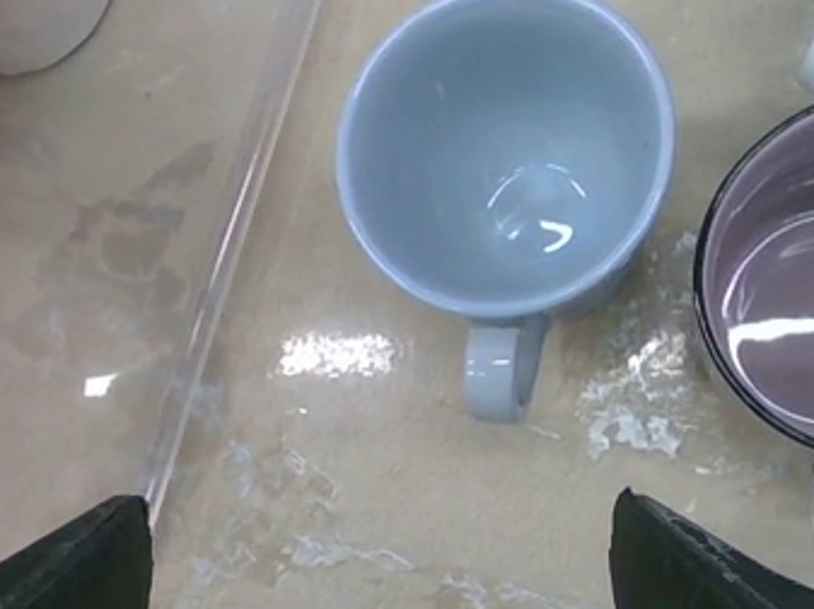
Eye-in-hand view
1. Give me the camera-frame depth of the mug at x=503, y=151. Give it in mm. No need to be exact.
291
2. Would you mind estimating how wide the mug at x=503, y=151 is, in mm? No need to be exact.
86
